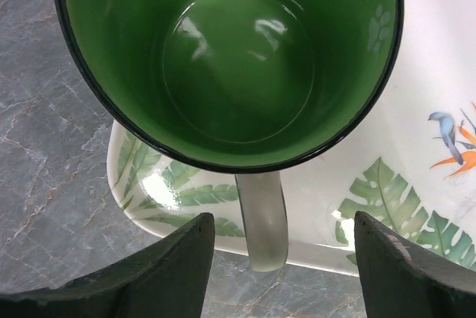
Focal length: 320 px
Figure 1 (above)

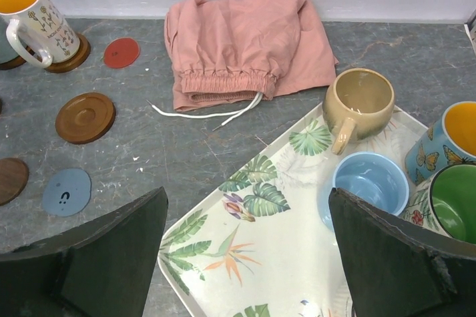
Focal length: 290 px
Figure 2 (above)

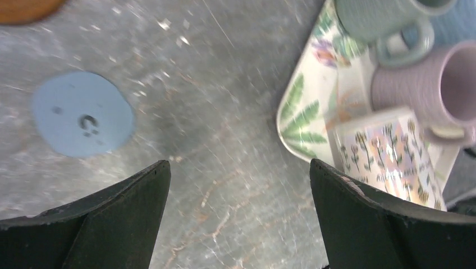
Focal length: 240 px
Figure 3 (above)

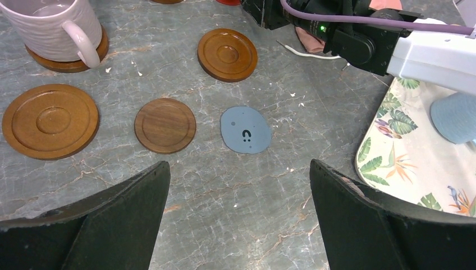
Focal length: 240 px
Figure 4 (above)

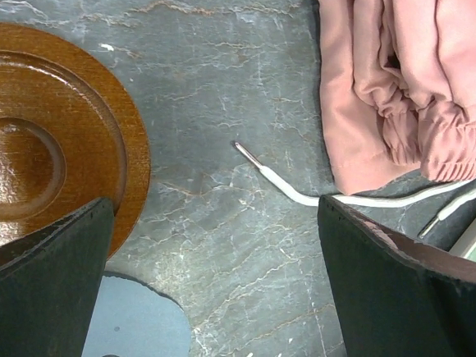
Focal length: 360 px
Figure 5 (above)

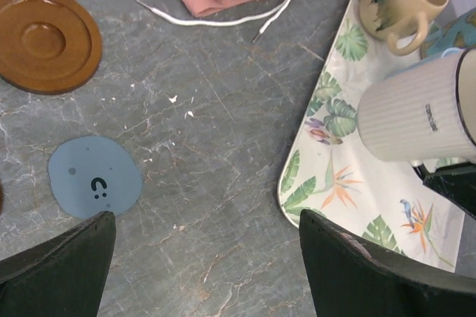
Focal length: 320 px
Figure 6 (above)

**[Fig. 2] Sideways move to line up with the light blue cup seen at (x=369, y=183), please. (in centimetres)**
17.7 cm to the right.

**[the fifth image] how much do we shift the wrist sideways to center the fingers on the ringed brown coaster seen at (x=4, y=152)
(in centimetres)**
Roughly 8.2 cm to the left.

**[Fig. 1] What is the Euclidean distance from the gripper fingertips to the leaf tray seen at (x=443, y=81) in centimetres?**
16.0 cm away.

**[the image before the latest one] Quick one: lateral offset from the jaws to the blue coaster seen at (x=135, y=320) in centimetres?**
About 3.8 cm to the left, I think.

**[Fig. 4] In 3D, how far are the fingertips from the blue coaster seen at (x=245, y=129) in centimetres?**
25.3 cm away.

